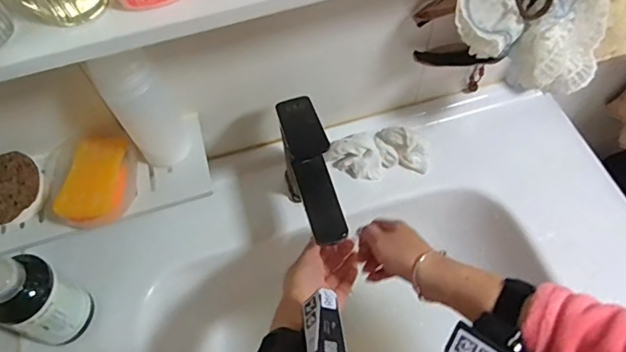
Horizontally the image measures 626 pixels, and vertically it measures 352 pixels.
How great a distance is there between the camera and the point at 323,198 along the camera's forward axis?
56.0 centimetres

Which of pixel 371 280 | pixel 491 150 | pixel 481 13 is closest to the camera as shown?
pixel 481 13

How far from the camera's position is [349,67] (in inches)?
26.05

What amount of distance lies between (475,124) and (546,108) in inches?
4.08

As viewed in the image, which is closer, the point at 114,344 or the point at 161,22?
the point at 161,22

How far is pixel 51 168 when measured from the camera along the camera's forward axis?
568mm

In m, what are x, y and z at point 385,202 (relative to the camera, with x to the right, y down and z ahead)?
(0.105, 0.035, 0.721)

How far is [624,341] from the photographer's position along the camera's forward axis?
38.5 cm

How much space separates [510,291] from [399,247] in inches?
4.26

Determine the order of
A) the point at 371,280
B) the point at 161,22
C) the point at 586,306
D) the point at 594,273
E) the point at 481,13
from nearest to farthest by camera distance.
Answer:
the point at 161,22, the point at 586,306, the point at 481,13, the point at 371,280, the point at 594,273

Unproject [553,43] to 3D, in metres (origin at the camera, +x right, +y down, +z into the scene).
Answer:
(0.252, -0.142, 0.508)

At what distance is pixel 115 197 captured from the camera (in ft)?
1.724

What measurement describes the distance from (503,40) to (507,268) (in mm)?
336

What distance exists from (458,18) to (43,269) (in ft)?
1.712

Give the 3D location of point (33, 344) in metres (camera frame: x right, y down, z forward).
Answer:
(-0.323, 0.192, 0.572)

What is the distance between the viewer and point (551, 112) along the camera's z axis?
0.723m

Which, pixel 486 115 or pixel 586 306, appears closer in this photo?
pixel 586 306

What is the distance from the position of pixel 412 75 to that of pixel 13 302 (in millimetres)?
545

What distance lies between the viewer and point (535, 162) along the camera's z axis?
2.339 feet

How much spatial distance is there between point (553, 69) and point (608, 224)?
26.7 centimetres

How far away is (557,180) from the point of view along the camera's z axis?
0.699 metres

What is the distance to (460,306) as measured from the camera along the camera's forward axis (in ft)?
1.575

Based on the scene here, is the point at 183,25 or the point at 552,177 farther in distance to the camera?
the point at 552,177
